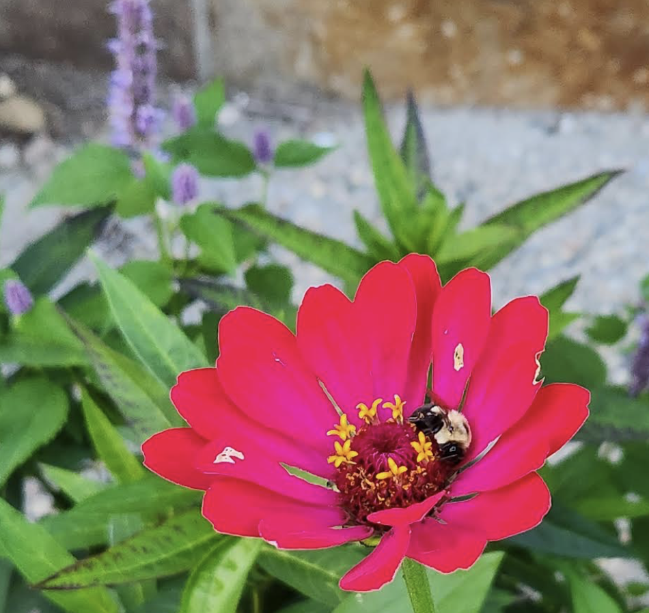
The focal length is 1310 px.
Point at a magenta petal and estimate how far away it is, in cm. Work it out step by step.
Location: (422, 327)
Edges: (407, 416), (425, 256)
Size in pixels = √((425 − 407)² + (416 − 256)²) = 161 px
Physical size ≈ 2.8 cm
Depth = focal length × physical size ÷ size in pixels = 1310 × 2.8 ÷ 161 = 22.8 cm
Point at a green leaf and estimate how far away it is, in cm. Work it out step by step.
Location: (387, 168)
Edges: (365, 72), (409, 249)
Size in pixels = √((409 − 365)² + (249 − 72)²) = 182 px
Physical size ≈ 4.1 cm
Depth = focal length × physical size ÷ size in pixels = 1310 × 4.1 ÷ 182 = 29.5 cm
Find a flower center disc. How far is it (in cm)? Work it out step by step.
Location: (390, 469)
Edges: (338, 488), (438, 451)
Size in pixels = √((438 − 338)² + (488 − 451)²) = 107 px
Physical size ≈ 1.9 cm
Depth = focal length × physical size ÷ size in pixels = 1310 × 1.9 ÷ 107 = 23.3 cm
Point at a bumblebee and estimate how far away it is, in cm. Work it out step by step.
Location: (444, 430)
Edges: (419, 407), (465, 451)
Size in pixels = √((465 − 419)² + (451 − 407)²) = 64 px
Physical size ≈ 1.1 cm
Depth = focal length × physical size ÷ size in pixels = 1310 × 1.1 ÷ 64 = 22.5 cm
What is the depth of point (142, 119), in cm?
32.0
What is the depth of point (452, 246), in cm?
28.3
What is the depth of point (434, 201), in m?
0.286
